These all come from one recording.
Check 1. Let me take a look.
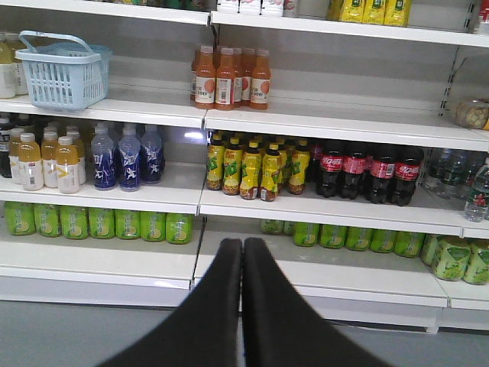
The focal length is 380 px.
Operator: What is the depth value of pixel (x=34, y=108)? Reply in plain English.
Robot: Its depth is about 1.12 m.
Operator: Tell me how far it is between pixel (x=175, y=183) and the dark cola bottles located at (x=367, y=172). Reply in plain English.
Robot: Roughly 0.68 m.
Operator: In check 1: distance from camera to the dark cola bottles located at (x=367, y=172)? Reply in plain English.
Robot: Around 1.21 m.
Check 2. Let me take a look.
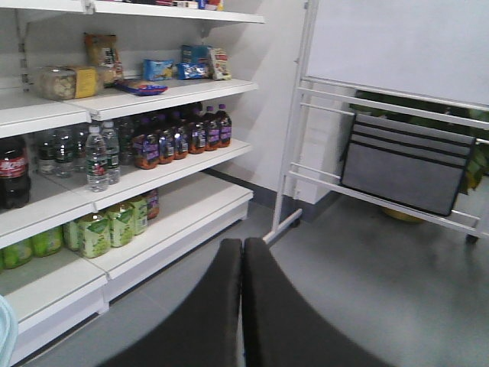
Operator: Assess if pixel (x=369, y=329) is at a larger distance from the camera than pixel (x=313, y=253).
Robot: No.
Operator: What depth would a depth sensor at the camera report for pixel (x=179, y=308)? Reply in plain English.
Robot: It's about 0.08 m away.
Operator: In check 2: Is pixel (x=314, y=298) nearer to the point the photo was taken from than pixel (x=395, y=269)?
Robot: Yes.
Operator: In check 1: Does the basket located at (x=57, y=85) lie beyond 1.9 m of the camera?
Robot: No.
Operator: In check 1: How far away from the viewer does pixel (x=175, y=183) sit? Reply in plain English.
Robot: Estimated at 1.42 m.
